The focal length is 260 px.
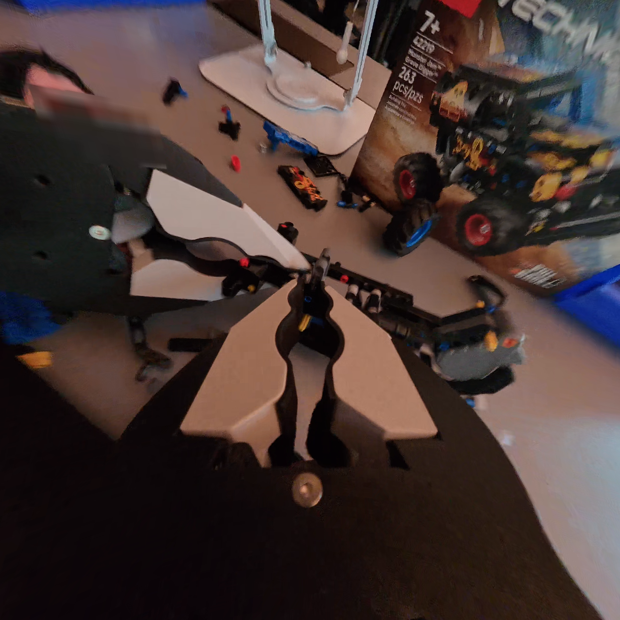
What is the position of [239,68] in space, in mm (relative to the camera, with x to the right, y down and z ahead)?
(-99, -340, 366)

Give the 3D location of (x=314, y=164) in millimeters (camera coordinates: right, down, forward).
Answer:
(6, -175, 312)

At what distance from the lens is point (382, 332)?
3.79 inches

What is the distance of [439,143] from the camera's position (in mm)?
231

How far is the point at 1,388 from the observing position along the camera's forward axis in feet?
0.457

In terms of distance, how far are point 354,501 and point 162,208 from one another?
0.133 metres

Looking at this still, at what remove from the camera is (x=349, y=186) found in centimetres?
29.6

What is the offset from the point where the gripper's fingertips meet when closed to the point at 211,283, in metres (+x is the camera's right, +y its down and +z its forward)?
(-0.059, -0.001, 0.000)

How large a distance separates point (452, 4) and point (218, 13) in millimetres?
462

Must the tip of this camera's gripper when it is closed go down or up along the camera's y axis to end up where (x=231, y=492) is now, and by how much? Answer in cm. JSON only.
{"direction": "down", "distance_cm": 4.9}

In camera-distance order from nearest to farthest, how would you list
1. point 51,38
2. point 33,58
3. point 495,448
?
1. point 495,448
2. point 33,58
3. point 51,38

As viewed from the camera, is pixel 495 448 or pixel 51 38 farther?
pixel 51 38

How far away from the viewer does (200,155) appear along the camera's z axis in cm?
27.7

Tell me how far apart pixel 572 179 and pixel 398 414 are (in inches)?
10.45

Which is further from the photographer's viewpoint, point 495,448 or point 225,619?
point 495,448

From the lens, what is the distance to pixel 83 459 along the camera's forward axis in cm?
13.5

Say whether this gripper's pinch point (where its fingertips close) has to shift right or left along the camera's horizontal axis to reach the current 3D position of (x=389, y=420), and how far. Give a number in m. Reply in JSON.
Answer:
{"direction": "right", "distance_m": 0.020}

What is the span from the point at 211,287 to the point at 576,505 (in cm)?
30.9

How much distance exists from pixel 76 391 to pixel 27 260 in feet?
0.315

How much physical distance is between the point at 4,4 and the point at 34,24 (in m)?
0.048

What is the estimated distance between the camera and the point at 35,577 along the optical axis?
11.2 cm

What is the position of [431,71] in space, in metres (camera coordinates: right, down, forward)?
(0.093, -0.183, 0.200)

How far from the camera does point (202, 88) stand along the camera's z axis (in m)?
0.329

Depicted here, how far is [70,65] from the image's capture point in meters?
0.290

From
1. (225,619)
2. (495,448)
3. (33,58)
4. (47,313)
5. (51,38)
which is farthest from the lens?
(51,38)

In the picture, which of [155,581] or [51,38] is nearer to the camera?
[155,581]

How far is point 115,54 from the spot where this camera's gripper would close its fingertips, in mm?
417
